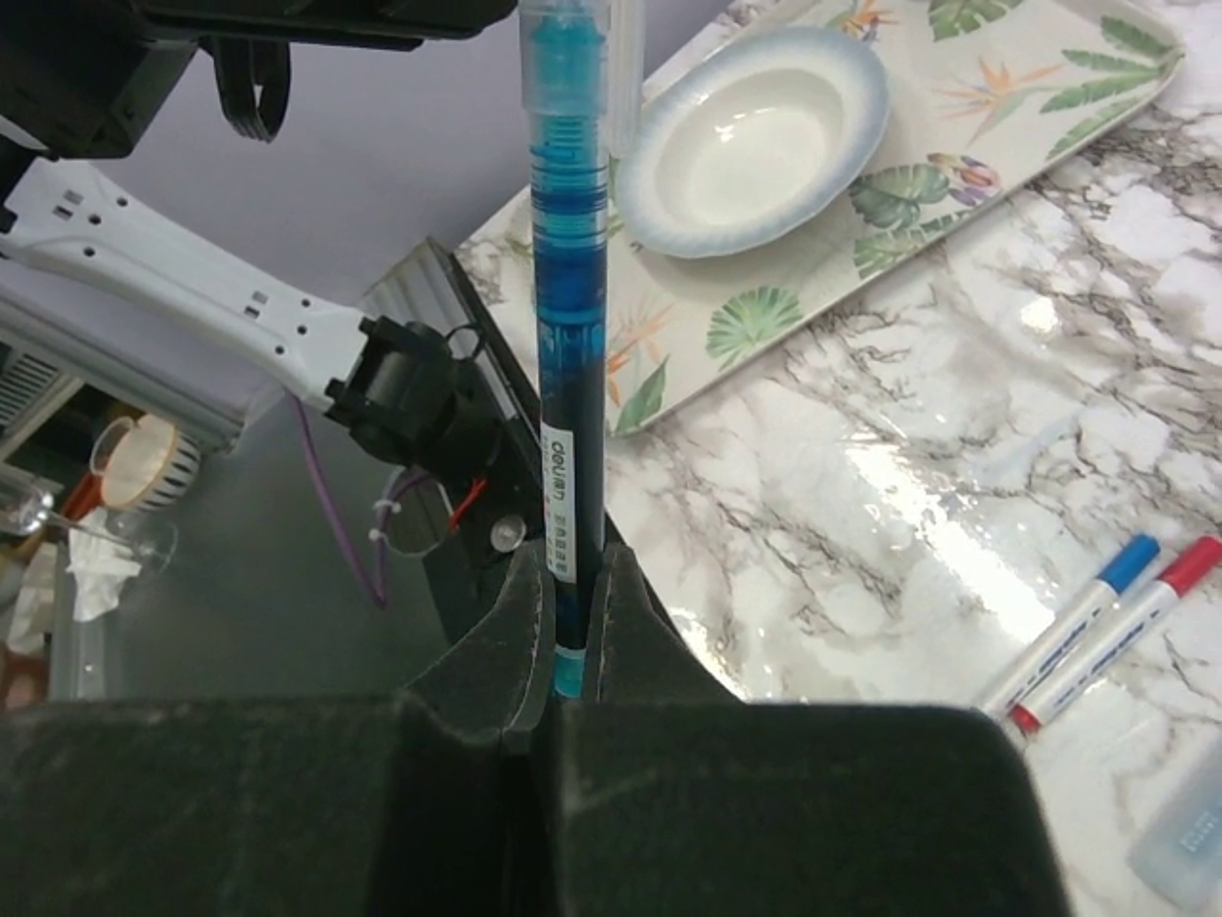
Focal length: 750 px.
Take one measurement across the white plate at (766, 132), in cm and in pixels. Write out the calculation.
Real size ≈ 20.6 cm
Edge pixels: (626, 227), (877, 60)
Size in the image = √((877 − 626)² + (227 − 60)²) = 301 px
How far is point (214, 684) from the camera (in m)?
0.648
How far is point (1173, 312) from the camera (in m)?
0.398
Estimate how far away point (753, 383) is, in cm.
50.9
